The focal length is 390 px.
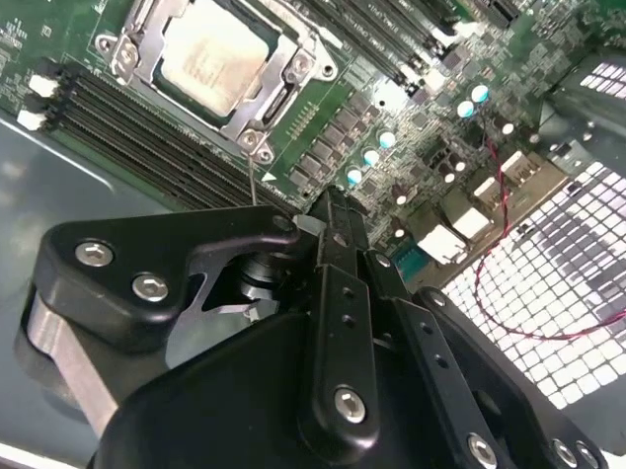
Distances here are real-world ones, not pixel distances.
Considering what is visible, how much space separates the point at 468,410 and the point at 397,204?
168 mm

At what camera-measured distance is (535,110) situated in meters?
0.20

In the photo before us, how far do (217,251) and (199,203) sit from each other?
0.15 metres

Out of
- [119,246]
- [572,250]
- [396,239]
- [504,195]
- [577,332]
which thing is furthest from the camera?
[396,239]

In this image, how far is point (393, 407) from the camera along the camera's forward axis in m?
0.07

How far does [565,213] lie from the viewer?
0.18 metres

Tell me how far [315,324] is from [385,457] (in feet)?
0.09

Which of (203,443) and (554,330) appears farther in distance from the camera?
(554,330)

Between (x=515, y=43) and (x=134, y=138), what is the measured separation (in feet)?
0.65

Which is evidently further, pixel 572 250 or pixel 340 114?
pixel 340 114

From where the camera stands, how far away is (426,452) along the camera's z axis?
68 millimetres

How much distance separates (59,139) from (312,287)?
19.2 centimetres

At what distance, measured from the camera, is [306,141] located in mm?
212

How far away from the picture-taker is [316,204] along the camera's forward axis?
0.16m

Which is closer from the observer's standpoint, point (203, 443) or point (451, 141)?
point (203, 443)

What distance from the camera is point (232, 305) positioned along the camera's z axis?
10.5 centimetres

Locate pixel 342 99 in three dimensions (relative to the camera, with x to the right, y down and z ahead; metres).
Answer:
(0.015, -0.069, 0.200)

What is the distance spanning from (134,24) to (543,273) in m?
0.21

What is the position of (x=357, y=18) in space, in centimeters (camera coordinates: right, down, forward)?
(2.1, -10.0, 17.9)

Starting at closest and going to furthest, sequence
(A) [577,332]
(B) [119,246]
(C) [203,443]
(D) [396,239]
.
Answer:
(C) [203,443] < (B) [119,246] < (A) [577,332] < (D) [396,239]

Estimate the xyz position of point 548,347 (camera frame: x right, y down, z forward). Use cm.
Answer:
(9.0, 4.3, 15.0)

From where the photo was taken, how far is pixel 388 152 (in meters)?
0.21

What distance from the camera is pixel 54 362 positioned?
0.07m
